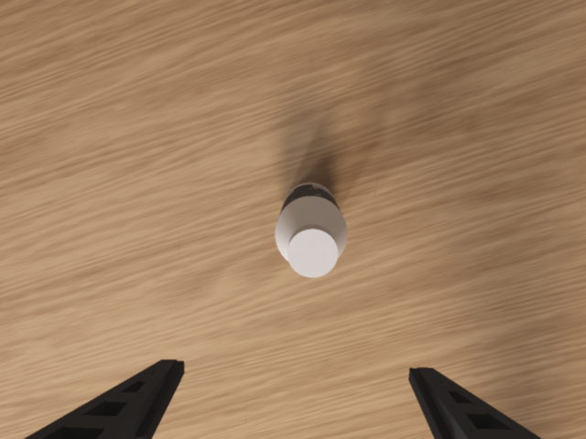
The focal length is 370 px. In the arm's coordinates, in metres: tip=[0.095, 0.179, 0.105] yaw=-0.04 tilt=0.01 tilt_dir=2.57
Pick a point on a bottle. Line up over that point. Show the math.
Bottle: at (311, 238)
Going straight down, the gripper lands at: (300, 254)
Gap right in the picture ≈ 0.007 m
Gap up in the picture ≈ 0.010 m
Picture right, in the arm's axes = (cos(yaw), sin(yaw)) = (cos(-0.04), sin(-0.04)) = (0.999, -0.040)
Picture up, in the arm's axes = (-sin(yaw), cos(yaw)) = (0.040, 0.999)
Move = gap right × picture right + gap up × picture up = 0.007 × (0.999, -0.040) + 0.010 × (0.040, 0.999) = (0.007, 0.010) m
Target = tip + move = (0.095, 0.179) + (0.007, 0.010) = (0.102, 0.189) m
Length of the move = √(0.007² + 0.010²) = 0.012 m
Lined up before the move (within 0.02 m)? 0.012 < 0.02, so yes
